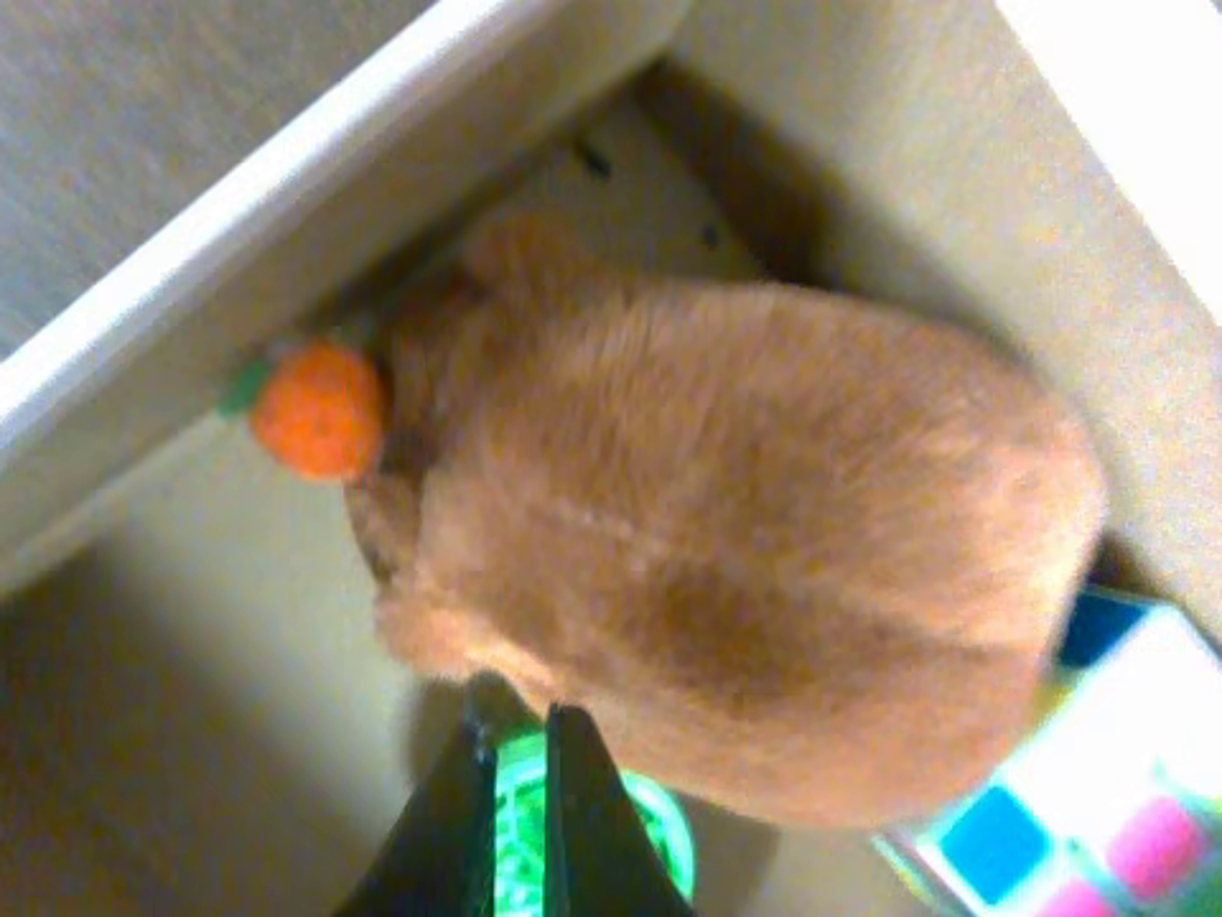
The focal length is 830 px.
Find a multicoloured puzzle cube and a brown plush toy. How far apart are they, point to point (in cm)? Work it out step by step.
Multicoloured puzzle cube: pixel (1146, 811), depth ~ 13.5 cm
Brown plush toy: pixel (726, 500), depth ~ 11.1 cm
Gap across the image ~ 9.2 cm
Depth gap = 13.5 - 11.1 = 2.4 cm
Total distance = sqrt(gap across the image**2 + depth gap**2) = sqrt(9.2**2 + 2.4**2) = 9.5 cm
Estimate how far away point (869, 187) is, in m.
0.136
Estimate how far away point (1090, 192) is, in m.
0.098
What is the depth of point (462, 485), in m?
0.121
